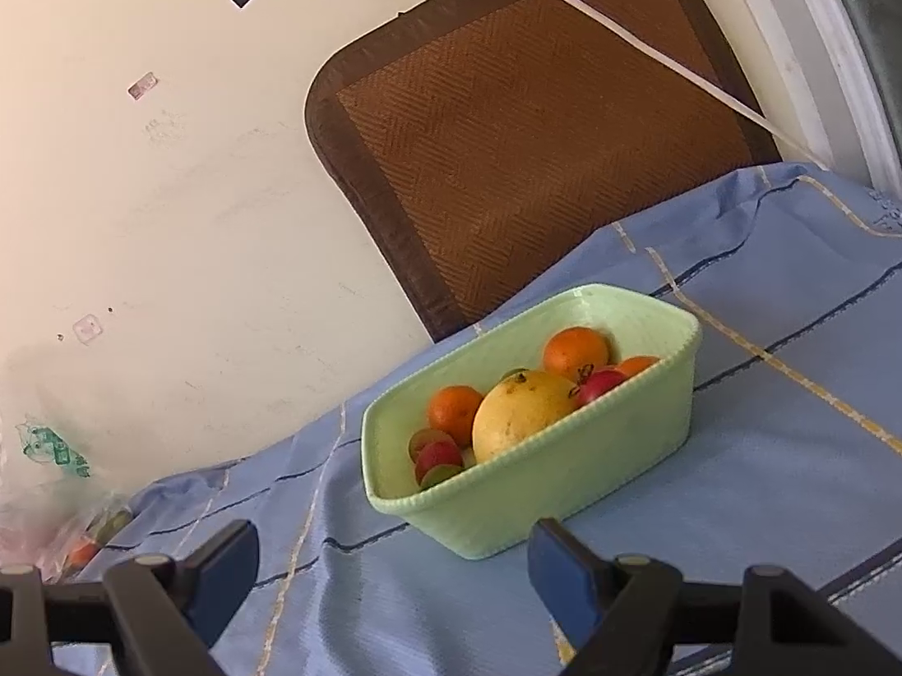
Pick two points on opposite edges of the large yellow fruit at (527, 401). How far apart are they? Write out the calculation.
Physical size ≈ 5.3 cm
Edge pixels: (472, 433), (566, 379)
Size in the image = √((566 - 472)² + (433 - 379)²) = 108 px
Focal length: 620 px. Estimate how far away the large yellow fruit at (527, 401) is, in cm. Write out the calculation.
Depth = focal length × physical size / size in the image = 620 × 5.3 / 108 = 30.4 cm
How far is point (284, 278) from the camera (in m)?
0.59
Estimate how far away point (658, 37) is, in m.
0.46
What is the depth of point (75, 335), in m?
0.63
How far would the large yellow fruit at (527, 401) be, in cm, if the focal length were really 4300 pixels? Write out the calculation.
Depth = focal length × physical size / size in the image = 4300 × 5.3 / 108 = 211.0 cm
